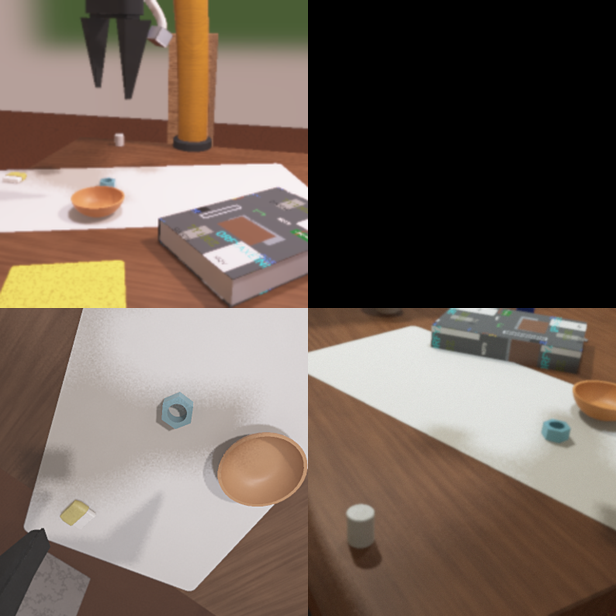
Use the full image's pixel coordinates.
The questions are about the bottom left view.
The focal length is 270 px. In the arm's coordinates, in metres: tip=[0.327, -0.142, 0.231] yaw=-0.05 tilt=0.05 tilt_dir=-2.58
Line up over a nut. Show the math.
Nut: at (175, 419)
Where the gripper would land: (192, 399)
Gap right in the image ≈ -0.015 m
Gap up in the image ≈ -0.017 m
Image right, in the arm's axes = (cos(yaw), sin(yaw)) = (cos(-0.05), sin(-0.05)) = (0.999, -0.050)
Image up, in the arm's axes = (-sin(yaw), cos(yaw)) = (0.050, 0.999)
Move = gap right × image right + gap up × image up = -0.015 × (0.999, -0.050) + (-0.017) × (0.050, 0.999) = (-0.016, -0.016) m
Target = tip + move = (0.327, -0.142) + (-0.016, -0.016) = (0.311, -0.158) m
Length of the move = √((-0.016)² + (-0.016)²) = 0.023 m
Lined up already (within 0.02 m)? 0.023 ≥ 0.02, so no
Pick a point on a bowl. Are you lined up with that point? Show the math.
Bowl: at (262, 469)
Where the gripper would land: (192, 399)
Gap right in the image ≈ 0.072 m
Gap up in the image ≈ -0.069 m
Image right, in the arm's axes = (cos(yaw), sin(yaw)) = (cos(-0.05), sin(-0.05)) = (0.999, -0.050)
Image up, in the arm's axes = (-sin(yaw), cos(yaw)) = (0.050, 0.999)
Move = gap right × image right + gap up × image up = 0.072 × (0.999, -0.050) + (-0.069) × (0.050, 0.999) = (0.068, -0.073) m
Target = tip + move = (0.327, -0.142) + (0.068, -0.073) = (0.395, -0.215) m
Length of the move = √(0.068² + (-0.073)²) = 0.100 m
Lined up (within 0.02 m)? 0.100 ≥ 0.02, so no
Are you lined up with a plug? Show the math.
Plug: at (77, 514)
Where the gripper would land: (192, 399)
Gap right in the image ≈ -0.126 m
Gap up in the image ≈ -0.131 m
Image right, in the arm's axes = (cos(yaw), sin(yaw)) = (cos(-0.05), sin(-0.05)) = (0.999, -0.050)
Image up, in the arm's axes = (-sin(yaw), cos(yaw)) = (0.050, 0.999)
Move = gap right × image right + gap up × image up = -0.126 × (0.999, -0.050) + (-0.131) × (0.050, 0.999) = (-0.132, -0.125) m
Target = tip + move = (0.327, -0.142) + (-0.132, -0.125) = (0.195, -0.267) m
Length of the move = √((-0.132)² + (-0.125)²) = 0.182 m
Lined up (within 0.02 m)? 0.182 ≥ 0.02, so no
